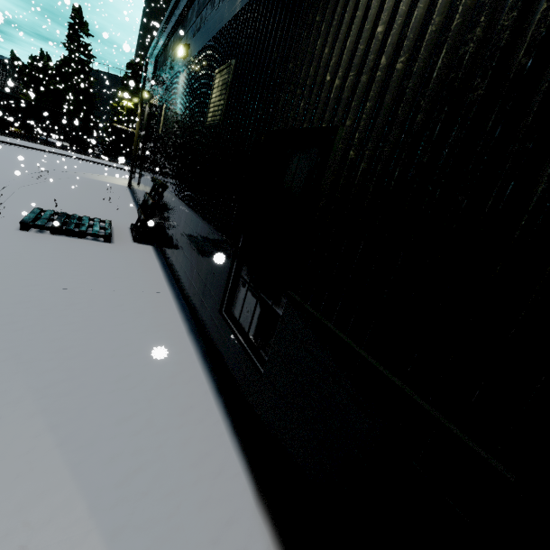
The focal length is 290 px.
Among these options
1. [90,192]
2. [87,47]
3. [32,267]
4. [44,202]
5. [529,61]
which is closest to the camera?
[529,61]

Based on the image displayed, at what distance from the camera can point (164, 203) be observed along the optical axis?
8.82 metres

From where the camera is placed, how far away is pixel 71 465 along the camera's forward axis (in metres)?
2.41

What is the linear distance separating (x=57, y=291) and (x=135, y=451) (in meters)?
3.54

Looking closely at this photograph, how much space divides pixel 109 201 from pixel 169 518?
46.8ft

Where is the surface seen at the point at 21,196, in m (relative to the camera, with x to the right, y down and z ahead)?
(-8.77, -2.72, 10.04)

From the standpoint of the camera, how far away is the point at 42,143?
34.5 meters

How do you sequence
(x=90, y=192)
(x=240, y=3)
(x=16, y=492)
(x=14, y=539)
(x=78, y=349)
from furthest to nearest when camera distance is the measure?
(x=90, y=192) → (x=240, y=3) → (x=78, y=349) → (x=16, y=492) → (x=14, y=539)

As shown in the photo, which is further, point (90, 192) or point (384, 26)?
point (90, 192)

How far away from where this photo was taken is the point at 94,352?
12.3 ft

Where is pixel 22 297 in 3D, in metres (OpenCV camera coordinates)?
(-3.90, 0.36, 4.46)

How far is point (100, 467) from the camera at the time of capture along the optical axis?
97.2 inches

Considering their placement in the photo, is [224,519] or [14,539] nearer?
[14,539]

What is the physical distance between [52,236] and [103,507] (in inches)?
282

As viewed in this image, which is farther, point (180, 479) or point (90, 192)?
point (90, 192)

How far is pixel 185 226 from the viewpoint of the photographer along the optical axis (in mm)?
6441

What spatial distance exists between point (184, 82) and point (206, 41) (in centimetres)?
186

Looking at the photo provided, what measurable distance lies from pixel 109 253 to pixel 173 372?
4.81m

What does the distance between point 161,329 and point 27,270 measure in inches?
114

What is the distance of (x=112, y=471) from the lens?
2.47 meters

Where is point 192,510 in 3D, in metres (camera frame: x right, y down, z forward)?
(-0.68, 1.93, 2.35)

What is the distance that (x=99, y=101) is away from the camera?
51.5 m

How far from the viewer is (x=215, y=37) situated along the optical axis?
5920 mm
